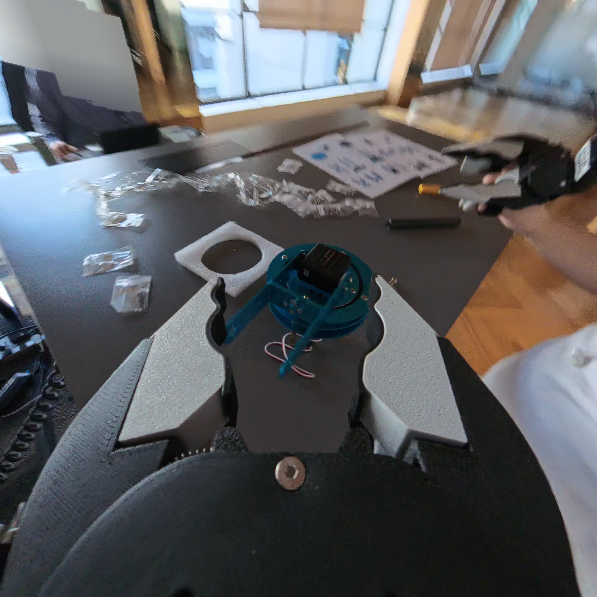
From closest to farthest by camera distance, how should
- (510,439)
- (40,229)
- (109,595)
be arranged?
(109,595) → (510,439) → (40,229)

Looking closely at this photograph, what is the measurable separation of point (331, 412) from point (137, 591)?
237 mm

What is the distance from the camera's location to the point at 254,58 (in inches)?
138.10

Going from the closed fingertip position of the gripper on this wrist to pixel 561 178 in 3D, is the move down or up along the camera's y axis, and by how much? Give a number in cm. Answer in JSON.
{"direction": "up", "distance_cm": 14.8}

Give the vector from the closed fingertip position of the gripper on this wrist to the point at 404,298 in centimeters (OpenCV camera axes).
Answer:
(15.8, 1.4, 21.8)

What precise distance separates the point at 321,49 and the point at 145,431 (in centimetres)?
588.9

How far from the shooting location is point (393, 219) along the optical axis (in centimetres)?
48.1

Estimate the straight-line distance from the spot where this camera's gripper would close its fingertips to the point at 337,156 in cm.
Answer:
64.8

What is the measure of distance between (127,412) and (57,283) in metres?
0.374

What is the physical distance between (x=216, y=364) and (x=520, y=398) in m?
0.391

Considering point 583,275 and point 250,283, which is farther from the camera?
point 583,275

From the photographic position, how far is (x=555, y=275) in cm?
224.8

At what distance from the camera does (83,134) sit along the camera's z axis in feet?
5.284

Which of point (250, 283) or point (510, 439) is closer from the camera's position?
point (510, 439)

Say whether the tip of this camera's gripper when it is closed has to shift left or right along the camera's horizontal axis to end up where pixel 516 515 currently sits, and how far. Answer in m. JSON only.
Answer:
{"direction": "right", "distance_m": 0.042}

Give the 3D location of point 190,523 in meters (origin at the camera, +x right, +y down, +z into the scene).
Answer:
(-0.019, 0.039, 0.044)

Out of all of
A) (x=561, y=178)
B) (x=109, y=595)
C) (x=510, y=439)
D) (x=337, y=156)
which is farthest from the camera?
(x=337, y=156)

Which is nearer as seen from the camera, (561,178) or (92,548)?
(92,548)

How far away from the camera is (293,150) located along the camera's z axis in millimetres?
689

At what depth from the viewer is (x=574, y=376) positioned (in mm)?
284

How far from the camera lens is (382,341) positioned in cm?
8.7

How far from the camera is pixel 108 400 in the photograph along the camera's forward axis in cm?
6.8

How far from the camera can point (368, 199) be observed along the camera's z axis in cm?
55.5

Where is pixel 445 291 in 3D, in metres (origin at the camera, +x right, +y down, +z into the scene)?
(0.228, -0.010, 0.388)

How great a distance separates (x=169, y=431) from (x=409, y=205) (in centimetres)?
61.2

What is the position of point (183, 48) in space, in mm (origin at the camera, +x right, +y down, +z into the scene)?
(-1338, -2902, 2909)

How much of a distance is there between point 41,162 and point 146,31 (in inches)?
105.34
